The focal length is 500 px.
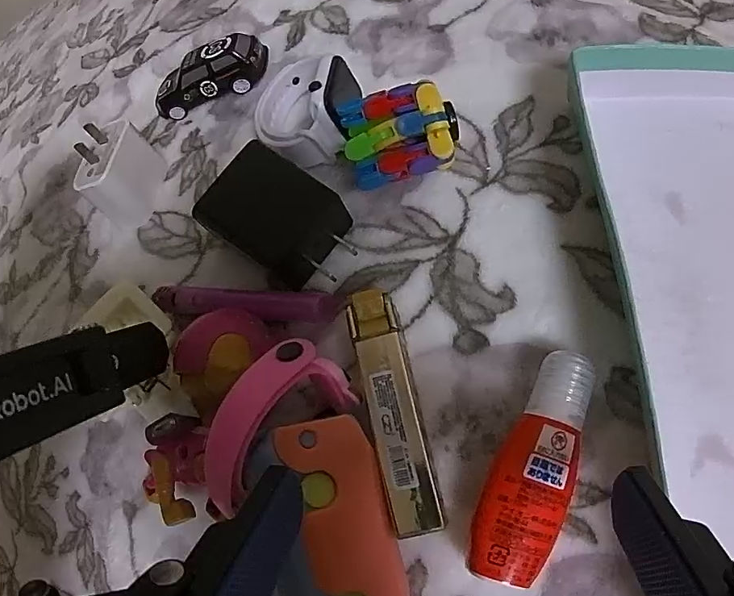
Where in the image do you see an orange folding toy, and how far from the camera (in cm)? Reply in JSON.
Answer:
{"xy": [341, 514], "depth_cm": 13.3}

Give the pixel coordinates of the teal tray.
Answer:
(605, 176)

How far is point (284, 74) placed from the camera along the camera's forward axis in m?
0.23

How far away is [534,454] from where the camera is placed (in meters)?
0.13

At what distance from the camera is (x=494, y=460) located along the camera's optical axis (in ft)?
0.46

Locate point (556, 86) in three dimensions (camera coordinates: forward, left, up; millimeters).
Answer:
(201, -83, 99)

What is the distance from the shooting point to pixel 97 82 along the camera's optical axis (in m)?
0.33

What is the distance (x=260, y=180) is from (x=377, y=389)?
9.4 cm

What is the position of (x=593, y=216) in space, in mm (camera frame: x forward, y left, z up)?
(174, -85, 33)

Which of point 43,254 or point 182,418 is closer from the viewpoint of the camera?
point 182,418

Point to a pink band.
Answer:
[262,401]

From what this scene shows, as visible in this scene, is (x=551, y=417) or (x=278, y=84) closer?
(x=551, y=417)

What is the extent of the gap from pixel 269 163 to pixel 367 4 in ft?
0.47

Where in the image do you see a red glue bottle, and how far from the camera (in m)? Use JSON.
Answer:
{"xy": [527, 481], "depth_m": 0.129}

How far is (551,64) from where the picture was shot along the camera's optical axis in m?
0.21

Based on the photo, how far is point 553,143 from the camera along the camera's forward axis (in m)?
0.19

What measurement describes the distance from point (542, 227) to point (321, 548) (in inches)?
5.35

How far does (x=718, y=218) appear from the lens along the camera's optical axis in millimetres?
156

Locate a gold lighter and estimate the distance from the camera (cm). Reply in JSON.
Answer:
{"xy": [394, 418], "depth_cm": 14.8}

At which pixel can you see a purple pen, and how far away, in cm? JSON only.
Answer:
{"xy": [245, 301], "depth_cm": 18.6}

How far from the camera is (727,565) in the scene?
59 mm

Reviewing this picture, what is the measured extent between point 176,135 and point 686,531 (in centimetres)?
28.9

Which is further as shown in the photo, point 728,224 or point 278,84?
point 278,84
